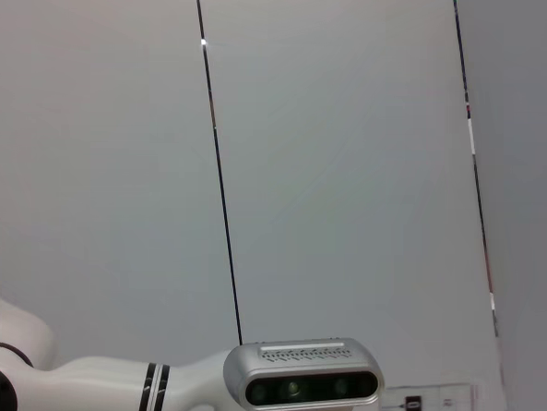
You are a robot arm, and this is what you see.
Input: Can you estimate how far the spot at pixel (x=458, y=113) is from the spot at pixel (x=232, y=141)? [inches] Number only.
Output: 14.1
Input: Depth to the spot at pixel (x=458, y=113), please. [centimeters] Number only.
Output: 88.5
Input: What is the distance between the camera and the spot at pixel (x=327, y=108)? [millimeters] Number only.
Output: 868
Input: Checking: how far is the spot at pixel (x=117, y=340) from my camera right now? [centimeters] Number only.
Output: 82.1
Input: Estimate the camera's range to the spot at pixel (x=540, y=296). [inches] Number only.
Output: 29.5
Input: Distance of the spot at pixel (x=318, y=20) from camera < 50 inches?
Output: yes
